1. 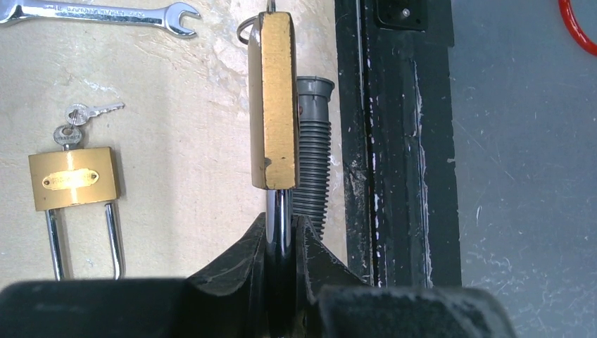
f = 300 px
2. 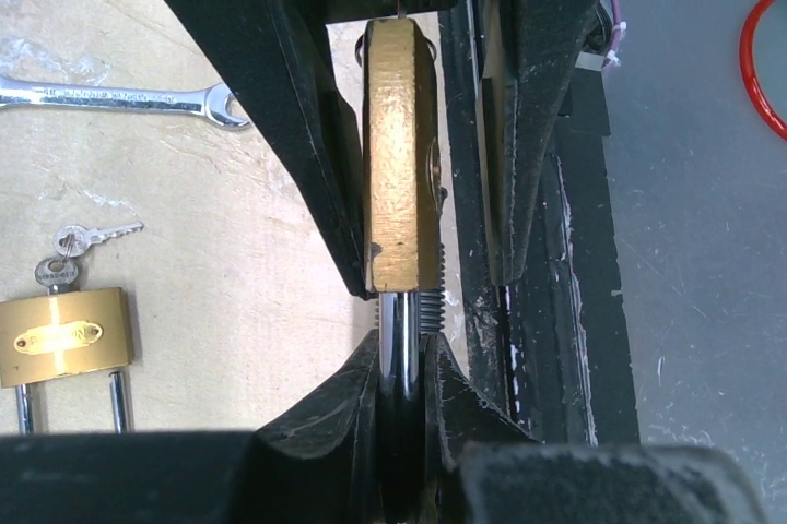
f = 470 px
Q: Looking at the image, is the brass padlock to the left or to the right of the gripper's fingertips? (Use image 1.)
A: left
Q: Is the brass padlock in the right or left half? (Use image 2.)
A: left
